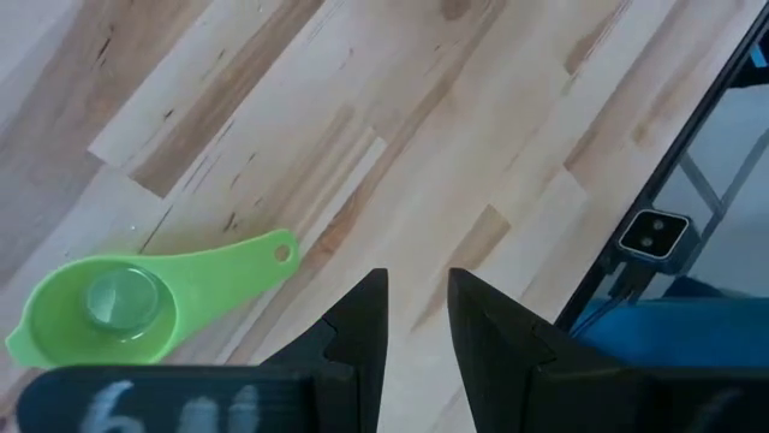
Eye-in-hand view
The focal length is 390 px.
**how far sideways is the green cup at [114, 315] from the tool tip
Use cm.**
left 16.5 cm

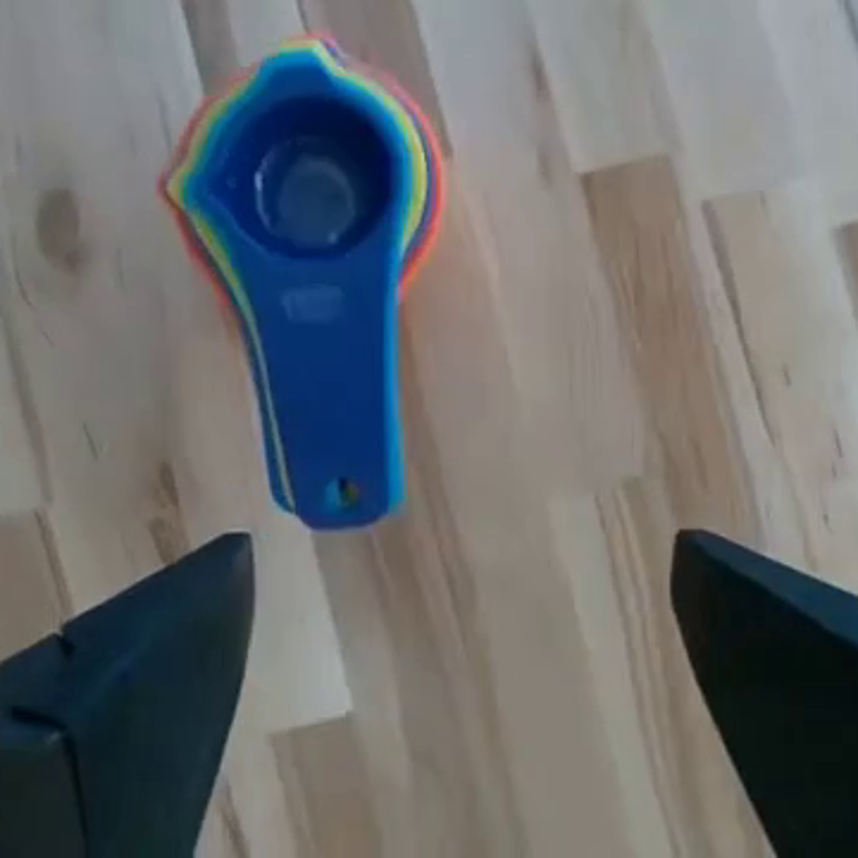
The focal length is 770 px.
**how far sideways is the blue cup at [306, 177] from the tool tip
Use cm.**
left 3.8 cm

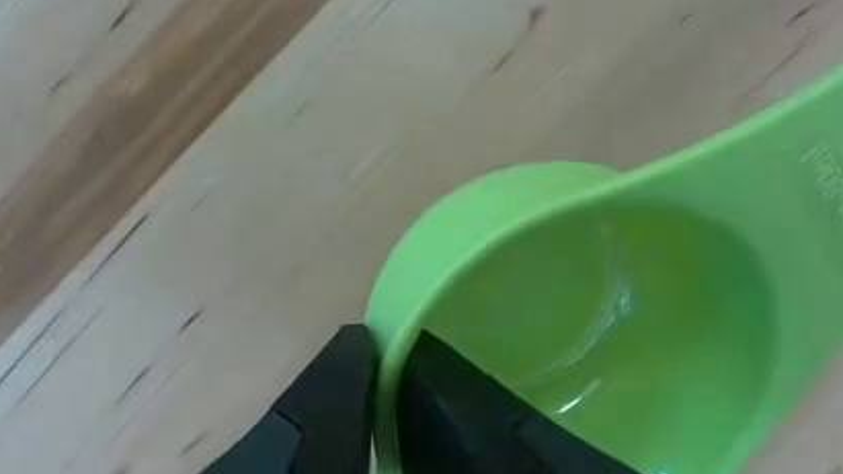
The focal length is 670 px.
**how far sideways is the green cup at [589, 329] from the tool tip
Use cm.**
right 3.9 cm

